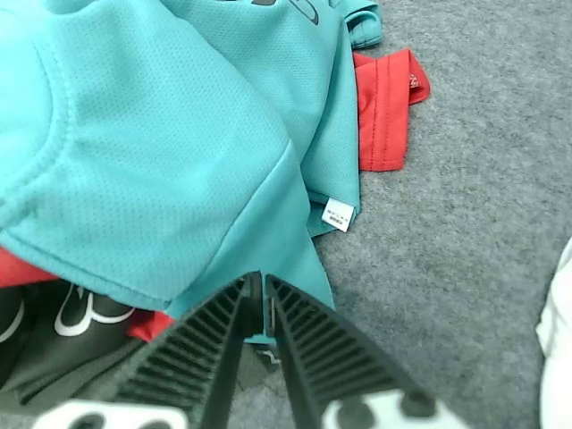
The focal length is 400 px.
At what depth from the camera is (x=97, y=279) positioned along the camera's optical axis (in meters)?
0.102

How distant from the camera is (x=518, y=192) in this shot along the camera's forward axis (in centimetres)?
22.2

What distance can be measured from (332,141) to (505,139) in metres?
0.111

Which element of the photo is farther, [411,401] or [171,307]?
[171,307]

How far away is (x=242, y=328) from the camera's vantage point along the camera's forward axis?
11.5 centimetres

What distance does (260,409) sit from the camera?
0.171 m

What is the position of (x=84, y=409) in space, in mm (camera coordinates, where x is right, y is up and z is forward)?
(-35, -34, 71)

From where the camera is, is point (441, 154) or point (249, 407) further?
point (441, 154)

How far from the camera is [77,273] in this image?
99mm

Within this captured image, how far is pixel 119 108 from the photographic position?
11.5 centimetres

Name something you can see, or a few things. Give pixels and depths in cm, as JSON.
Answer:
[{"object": "crumpled teal shirt", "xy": [161, 135], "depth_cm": 12.0}, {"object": "red shirt", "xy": [385, 107], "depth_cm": 21.0}, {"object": "white care label", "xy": [338, 214], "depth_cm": 19.3}]

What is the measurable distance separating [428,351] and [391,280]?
3.5 cm

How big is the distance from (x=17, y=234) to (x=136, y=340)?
77mm

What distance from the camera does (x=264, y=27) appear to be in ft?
0.575

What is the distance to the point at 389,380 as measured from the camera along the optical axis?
83mm

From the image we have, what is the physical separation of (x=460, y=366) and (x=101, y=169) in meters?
0.168

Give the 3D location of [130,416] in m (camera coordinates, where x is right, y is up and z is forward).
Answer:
(-0.027, -0.035, 0.070)

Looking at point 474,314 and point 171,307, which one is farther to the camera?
point 474,314
